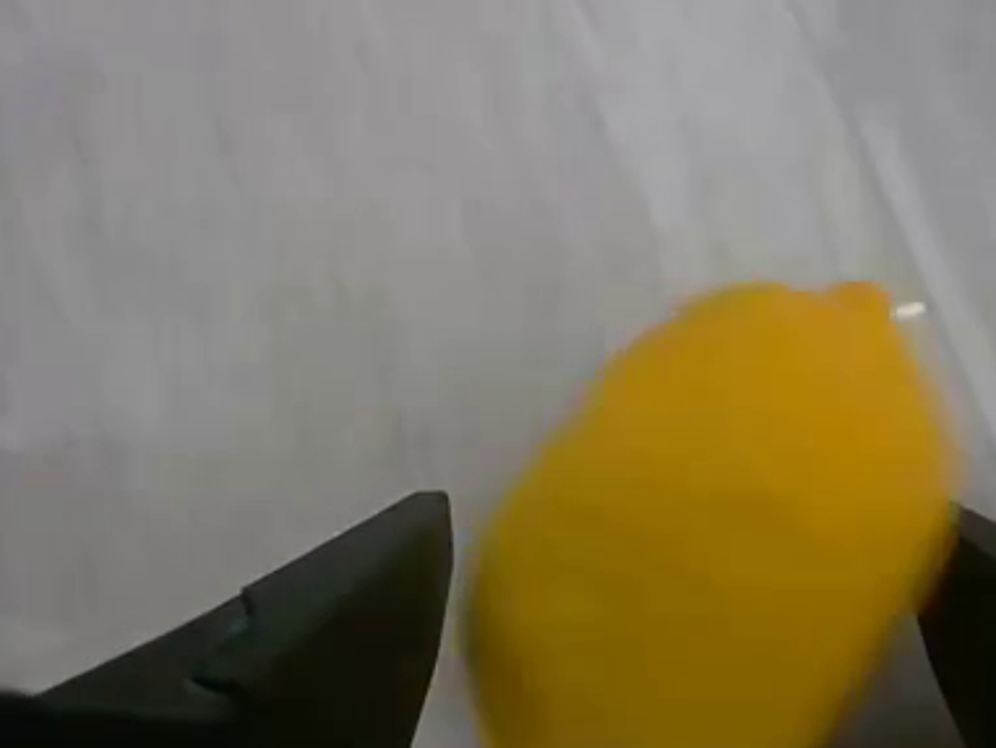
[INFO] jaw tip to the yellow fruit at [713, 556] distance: 2 centimeters
